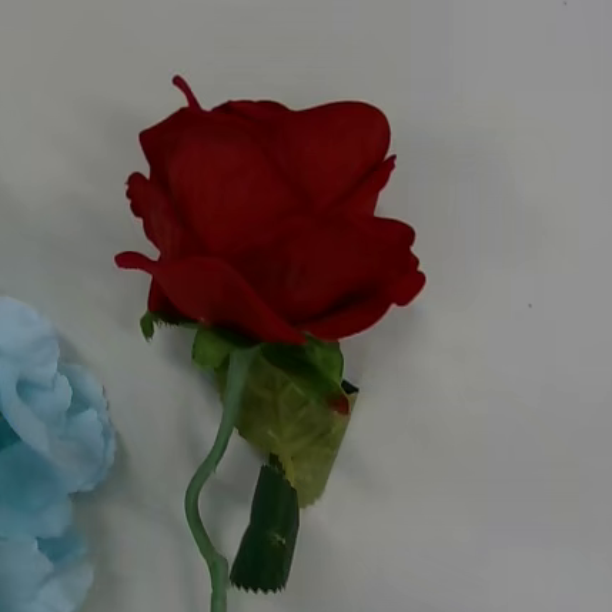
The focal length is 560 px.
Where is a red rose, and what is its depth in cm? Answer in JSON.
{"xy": [261, 220], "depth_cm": 12.7}
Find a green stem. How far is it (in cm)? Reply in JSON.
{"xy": [238, 370], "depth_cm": 16.5}
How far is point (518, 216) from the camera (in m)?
0.184
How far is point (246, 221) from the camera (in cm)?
12.8
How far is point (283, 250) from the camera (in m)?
0.131
